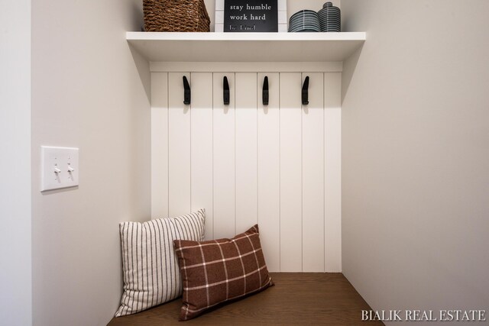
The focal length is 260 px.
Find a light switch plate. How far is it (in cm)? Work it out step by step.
Pixel: (59, 168)
Edges: (56, 188), (61, 147)
Size in pixels = √((61 − 56)² + (188 − 147)²) = 41 px
Actual size ≈ 12.0 cm
Depth = focal length × actual size / size in pixels = 260 × 12.0 / 41 = 76.1 cm
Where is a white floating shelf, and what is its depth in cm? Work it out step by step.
Pixel: (245, 46)
Edges: (128, 41), (360, 46)
Size in pixels = √((360 − 128)² + (46 − 41)²) = 232 px
Actual size ≈ 104.9 cm
Depth = focal length × actual size / size in pixels = 260 × 104.9 / 232 = 117.6 cm
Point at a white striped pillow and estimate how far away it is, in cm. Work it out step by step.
Pixel: (154, 259)
Edges: (124, 315), (179, 216)
Size in pixels = √((179 − 124)² + (315 − 216)²) = 113 px
Actual size ≈ 47.0 cm
Depth = focal length × actual size / size in pixels = 260 × 47.0 / 113 = 108.1 cm
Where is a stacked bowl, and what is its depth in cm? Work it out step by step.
Pixel: (304, 21)
Edges: (289, 23), (318, 20)
Size in pixels = √((318 − 289)² + (23 − 20)²) = 29 px
Actual size ≈ 13.2 cm
Depth = focal length × actual size / size in pixels = 260 × 13.2 / 29 = 118.3 cm
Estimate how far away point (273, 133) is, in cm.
137.5
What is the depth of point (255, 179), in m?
1.38
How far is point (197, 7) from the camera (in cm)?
114.5
